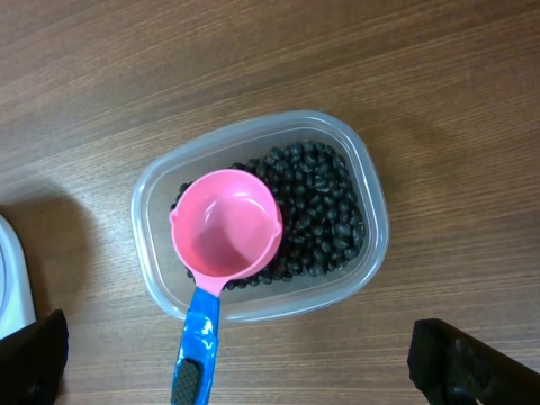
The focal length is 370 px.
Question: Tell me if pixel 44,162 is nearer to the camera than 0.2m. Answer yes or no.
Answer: No.

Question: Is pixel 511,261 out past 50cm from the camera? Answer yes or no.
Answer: No.

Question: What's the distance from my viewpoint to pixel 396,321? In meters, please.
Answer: Estimated at 0.274m.

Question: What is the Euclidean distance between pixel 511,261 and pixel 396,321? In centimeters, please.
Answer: Around 8.7cm, point to point.

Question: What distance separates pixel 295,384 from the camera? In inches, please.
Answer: Close to 11.4in.

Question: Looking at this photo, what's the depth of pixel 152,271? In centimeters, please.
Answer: 24.3cm, roughly.

